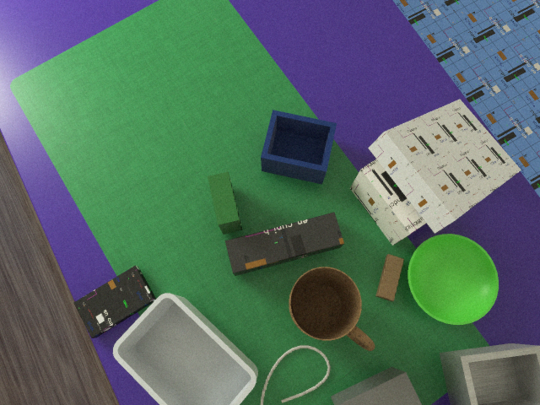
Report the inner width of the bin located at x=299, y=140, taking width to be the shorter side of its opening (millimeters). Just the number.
55
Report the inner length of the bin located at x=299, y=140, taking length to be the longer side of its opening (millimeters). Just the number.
72
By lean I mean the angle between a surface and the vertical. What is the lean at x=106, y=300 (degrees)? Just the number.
90
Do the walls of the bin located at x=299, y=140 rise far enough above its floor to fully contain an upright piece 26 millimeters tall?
yes
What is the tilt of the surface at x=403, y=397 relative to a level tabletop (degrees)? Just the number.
0
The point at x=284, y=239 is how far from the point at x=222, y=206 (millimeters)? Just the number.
89
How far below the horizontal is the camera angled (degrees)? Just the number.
75
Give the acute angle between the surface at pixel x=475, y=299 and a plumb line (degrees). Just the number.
53
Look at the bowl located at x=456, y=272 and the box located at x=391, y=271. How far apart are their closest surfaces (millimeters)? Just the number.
10
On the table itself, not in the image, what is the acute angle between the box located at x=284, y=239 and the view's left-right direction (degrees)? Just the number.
15
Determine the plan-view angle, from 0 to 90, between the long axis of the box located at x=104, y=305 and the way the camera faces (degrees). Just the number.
59
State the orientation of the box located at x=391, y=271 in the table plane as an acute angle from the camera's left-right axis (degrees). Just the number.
72
